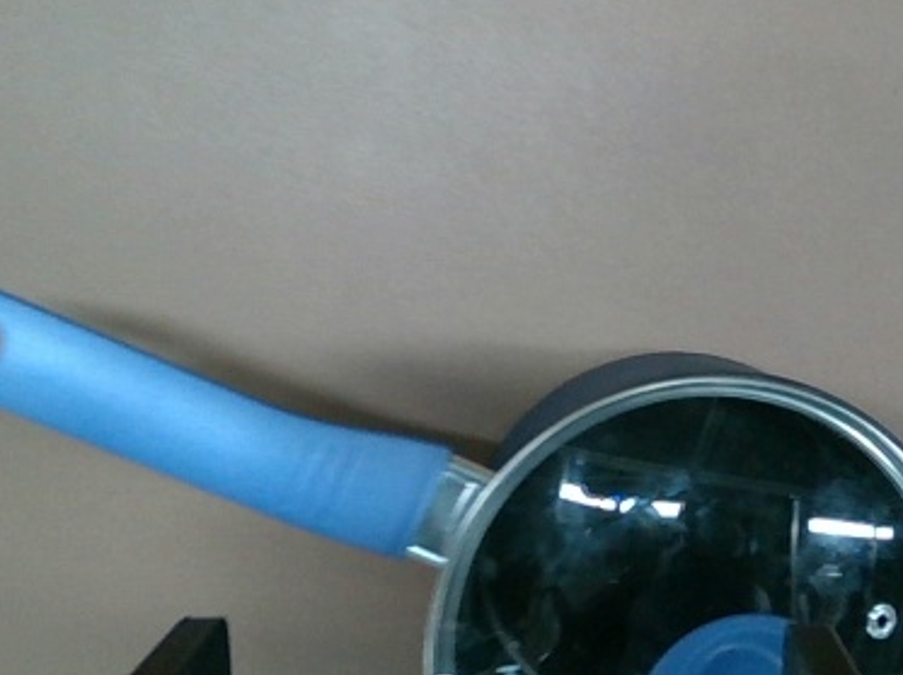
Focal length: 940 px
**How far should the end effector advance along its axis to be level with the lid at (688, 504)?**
Approximately 136 millimetres.

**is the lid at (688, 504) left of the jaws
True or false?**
False.

